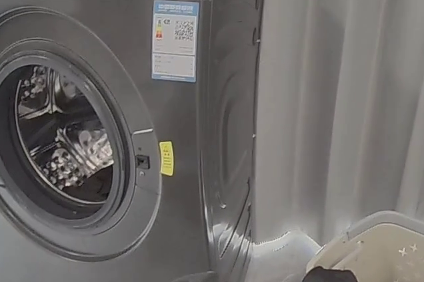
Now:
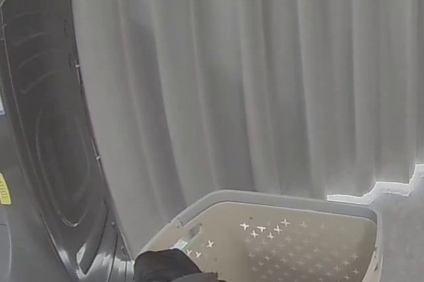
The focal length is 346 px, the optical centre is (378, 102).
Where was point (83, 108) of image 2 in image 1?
[253, 85]
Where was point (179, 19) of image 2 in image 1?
[369, 18]
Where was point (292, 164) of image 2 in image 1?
out of view
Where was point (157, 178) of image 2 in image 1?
[302, 169]
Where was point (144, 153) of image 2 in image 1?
[296, 141]
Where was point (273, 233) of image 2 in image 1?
out of view
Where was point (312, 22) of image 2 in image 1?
out of view
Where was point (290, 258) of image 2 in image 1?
out of view
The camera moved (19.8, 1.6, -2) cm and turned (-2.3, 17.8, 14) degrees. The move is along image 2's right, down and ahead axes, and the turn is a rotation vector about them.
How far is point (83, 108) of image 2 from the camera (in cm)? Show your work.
In image 1: (253, 85)
Lens distortion: too large to triangulate
Estimated depth ≈ 71.6 cm
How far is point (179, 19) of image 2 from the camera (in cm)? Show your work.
In image 1: (369, 18)
Lens distortion: too large to triangulate
Estimated depth ≈ 88.1 cm
